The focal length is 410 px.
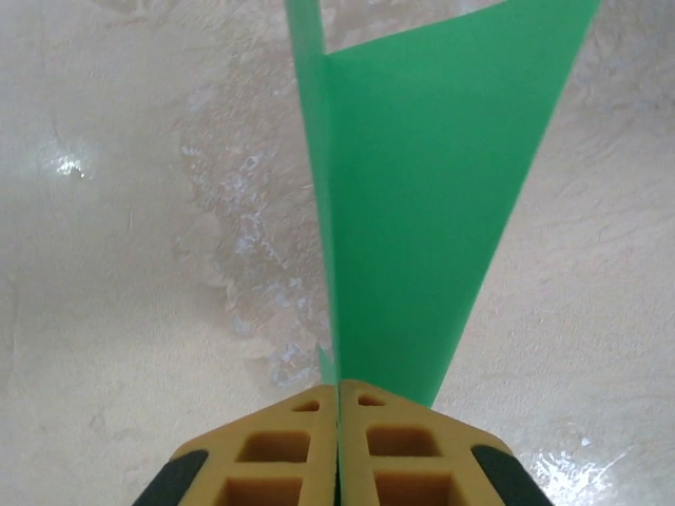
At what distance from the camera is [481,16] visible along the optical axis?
0.21 m

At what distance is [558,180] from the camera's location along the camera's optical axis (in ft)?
0.64

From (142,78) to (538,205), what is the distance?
0.21 metres

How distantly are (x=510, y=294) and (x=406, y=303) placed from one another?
1.91 inches

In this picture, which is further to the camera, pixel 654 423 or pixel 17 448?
pixel 17 448

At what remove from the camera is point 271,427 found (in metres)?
0.07

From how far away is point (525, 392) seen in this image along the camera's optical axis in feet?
0.61

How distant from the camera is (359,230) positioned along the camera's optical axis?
20.6 centimetres

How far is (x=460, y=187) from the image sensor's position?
20.3 centimetres

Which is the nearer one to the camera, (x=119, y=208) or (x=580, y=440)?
(x=580, y=440)

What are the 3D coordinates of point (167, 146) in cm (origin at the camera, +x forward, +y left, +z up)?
(21.4, 8.7, 5.5)

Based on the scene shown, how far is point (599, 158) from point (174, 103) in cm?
21.6

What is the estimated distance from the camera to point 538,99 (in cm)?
20.4

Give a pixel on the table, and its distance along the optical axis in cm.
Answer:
[69, 168], 21.7 cm

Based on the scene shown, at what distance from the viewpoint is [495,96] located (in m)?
0.21

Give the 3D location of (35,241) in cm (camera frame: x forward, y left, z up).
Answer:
(21.4, 15.7, 0.4)

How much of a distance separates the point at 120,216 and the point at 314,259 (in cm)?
10.4
